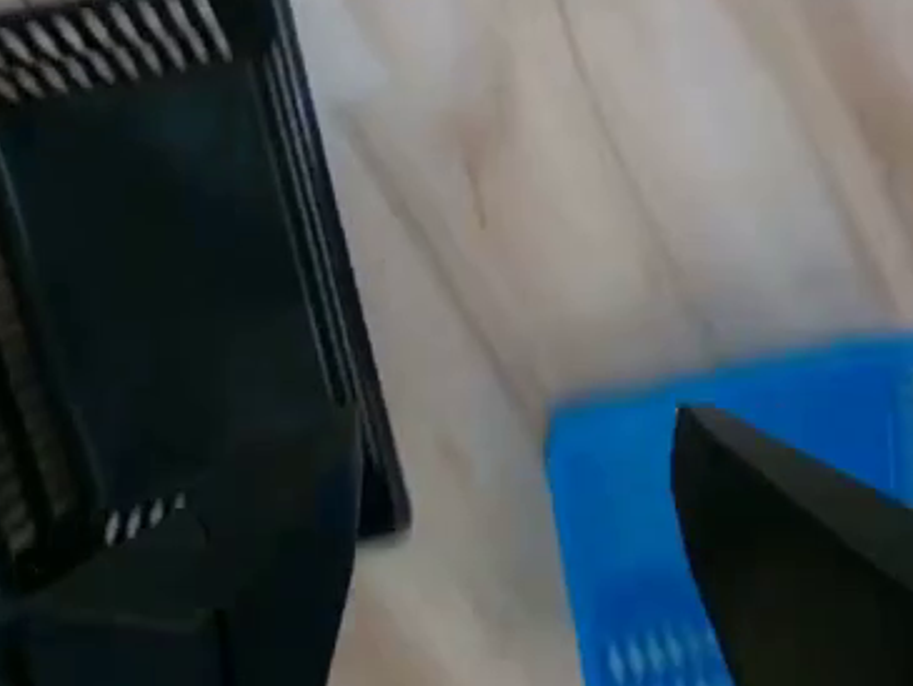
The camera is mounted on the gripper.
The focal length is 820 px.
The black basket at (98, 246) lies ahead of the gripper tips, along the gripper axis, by 15.0 cm.
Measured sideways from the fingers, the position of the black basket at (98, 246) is 12.3 cm left.
